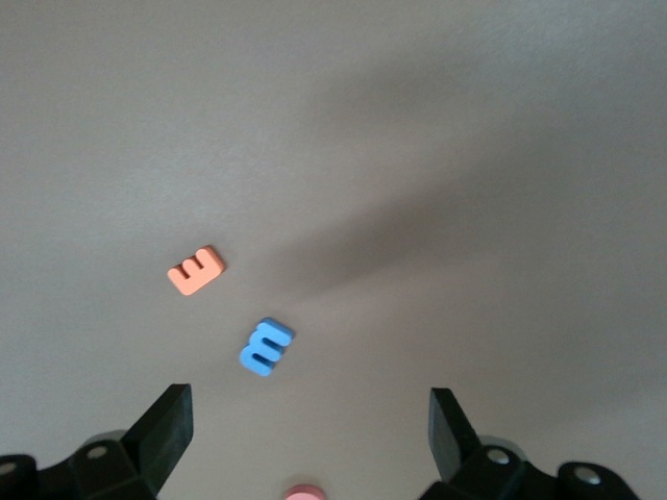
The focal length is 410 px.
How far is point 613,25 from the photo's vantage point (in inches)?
8.71

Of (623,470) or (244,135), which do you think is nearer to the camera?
(244,135)

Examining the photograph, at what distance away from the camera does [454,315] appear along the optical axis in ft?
0.887

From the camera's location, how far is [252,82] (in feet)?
0.760

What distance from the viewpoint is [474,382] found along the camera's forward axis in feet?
0.933

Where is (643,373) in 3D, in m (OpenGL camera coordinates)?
(0.216, -0.084, -0.281)

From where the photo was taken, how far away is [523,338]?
0.274 m

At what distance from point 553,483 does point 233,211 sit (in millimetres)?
211

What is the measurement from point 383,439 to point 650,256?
220 mm

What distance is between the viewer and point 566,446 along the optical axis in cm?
29.9

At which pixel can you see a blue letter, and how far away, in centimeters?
[267,346], 27.0 centimeters

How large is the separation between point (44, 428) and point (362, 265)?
10.58 inches

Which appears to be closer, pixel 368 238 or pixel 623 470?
pixel 368 238

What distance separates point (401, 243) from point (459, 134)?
0.073m

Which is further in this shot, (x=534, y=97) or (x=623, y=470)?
(x=623, y=470)

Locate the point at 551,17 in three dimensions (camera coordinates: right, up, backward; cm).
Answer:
(11.8, 13.1, -22.0)

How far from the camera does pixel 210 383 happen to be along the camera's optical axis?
0.287m

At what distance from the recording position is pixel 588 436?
0.296 m
